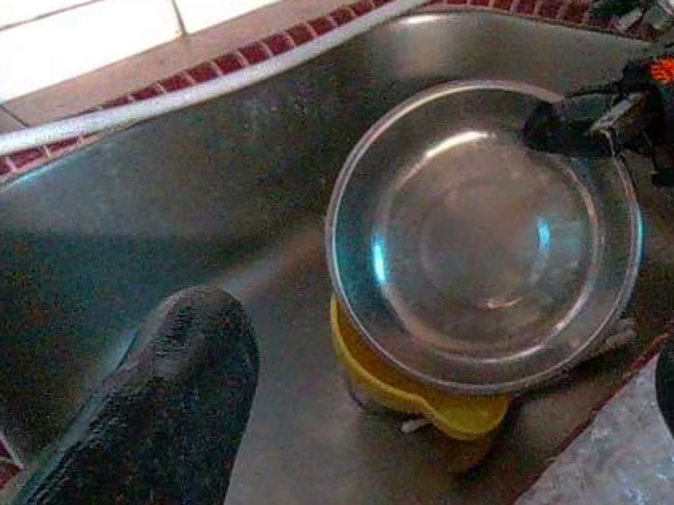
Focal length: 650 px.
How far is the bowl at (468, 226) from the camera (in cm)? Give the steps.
Actual size ≈ 16.6 cm
Opposite edges: (372, 127), (589, 350)
Size in the image = √((589 − 372)² + (350 − 127)²) = 311 px
Depth = focal length × actual size ÷ size in the image = 650 × 16.6 ÷ 311 = 34.7 cm
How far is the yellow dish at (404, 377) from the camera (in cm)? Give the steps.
Actual size ≈ 10.2 cm
Opposite edges: (332, 337), (495, 428)
Size in the image = √((495 − 332)² + (428 − 337)²) = 187 px
Depth = focal length × actual size ÷ size in the image = 650 × 10.2 ÷ 187 = 35.5 cm
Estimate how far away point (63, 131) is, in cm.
35.2
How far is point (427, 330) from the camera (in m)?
0.36
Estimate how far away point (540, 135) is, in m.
0.33
